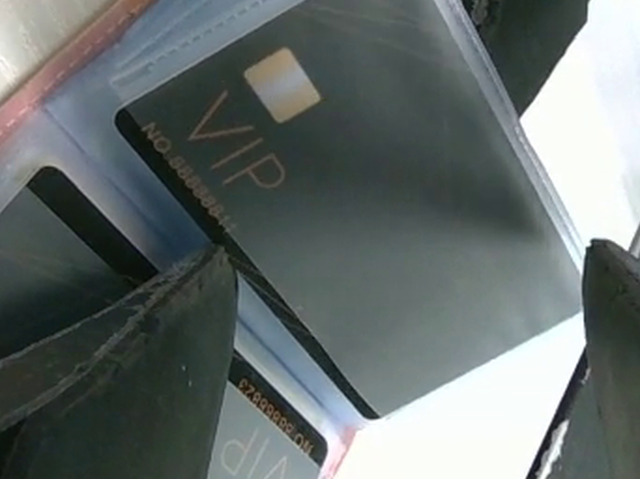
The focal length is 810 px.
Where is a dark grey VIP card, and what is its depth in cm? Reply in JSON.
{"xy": [324, 139], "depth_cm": 13.5}
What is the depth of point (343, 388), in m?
0.162
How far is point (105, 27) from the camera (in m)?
0.143
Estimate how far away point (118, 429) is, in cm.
9.0
